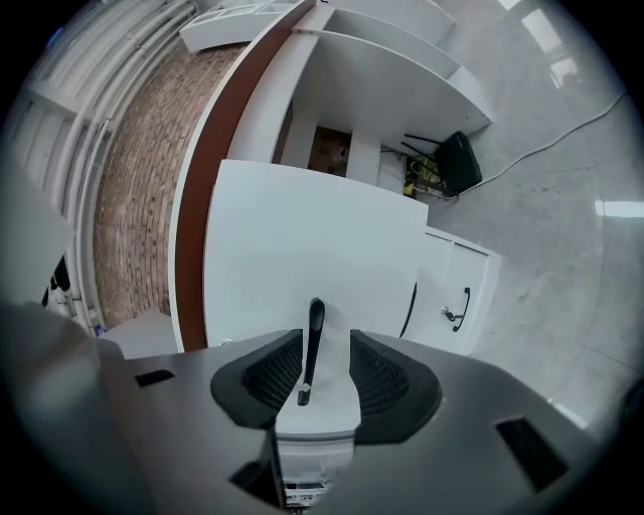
### please estimate depth for the spot at pixel x=259, y=312
Use inches.
About 4.1 inches

### please estimate depth for the spot at pixel x=327, y=150
Use inches.
About 27.3 inches

### please estimate depth for the spot at pixel x=307, y=159
Use inches.
About 24.2 inches

